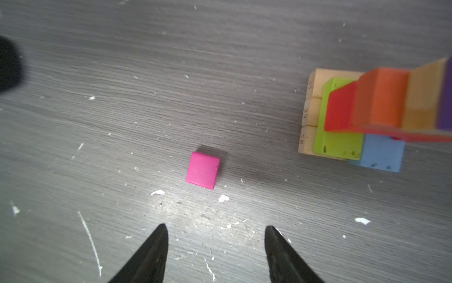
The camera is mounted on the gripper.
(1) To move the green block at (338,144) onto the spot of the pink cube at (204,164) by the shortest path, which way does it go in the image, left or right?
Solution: Left.
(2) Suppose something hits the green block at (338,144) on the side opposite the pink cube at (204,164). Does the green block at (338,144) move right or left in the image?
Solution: Left.
